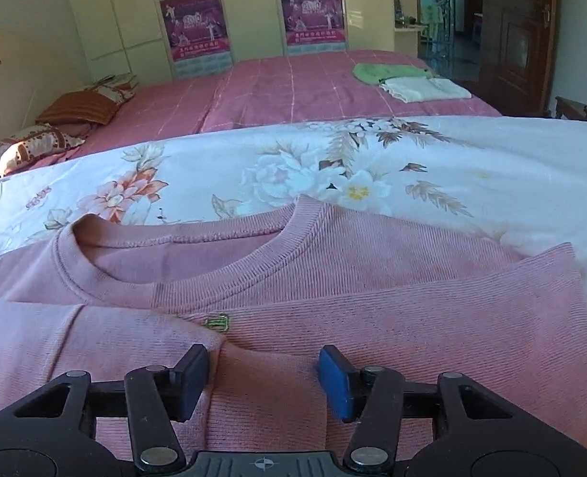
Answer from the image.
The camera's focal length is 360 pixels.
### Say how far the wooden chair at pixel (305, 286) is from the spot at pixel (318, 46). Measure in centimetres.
No wooden chair in this image.

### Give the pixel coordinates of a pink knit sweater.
(361, 309)

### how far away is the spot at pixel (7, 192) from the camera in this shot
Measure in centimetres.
34.7

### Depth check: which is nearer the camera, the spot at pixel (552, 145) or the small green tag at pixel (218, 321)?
small green tag at pixel (218, 321)

